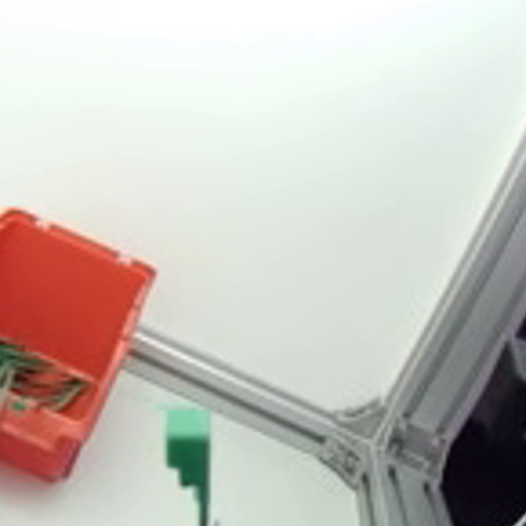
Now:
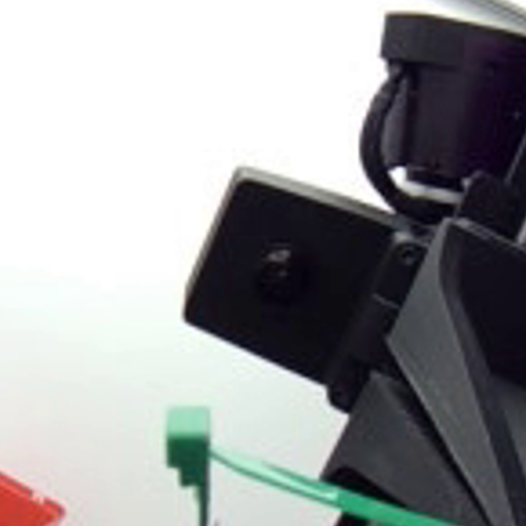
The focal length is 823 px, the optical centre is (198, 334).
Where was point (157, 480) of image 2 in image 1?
[235, 237]
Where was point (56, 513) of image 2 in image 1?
[146, 275]
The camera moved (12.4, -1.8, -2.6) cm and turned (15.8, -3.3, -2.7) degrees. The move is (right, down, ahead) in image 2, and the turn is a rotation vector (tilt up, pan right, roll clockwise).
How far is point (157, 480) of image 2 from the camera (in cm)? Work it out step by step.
In image 1: (235, 237)
Lens distortion: small
With the camera's turn undone = (235, 237) rotated by (-15.8, 3.3, 2.7) degrees = (282, 469)
Disparity in x = 282 - 157 = 125 px
Pixels from centre = 282 - 198 = 84 px
Depth = (focal length · move right - pixels from centre · move ahead) / disparity = (823 · 12.4 - 84 · (-2.6)) / 125 = (10205.2 - (-218.4)) / 125 = 10423.6 / 125 = 83.4 cm
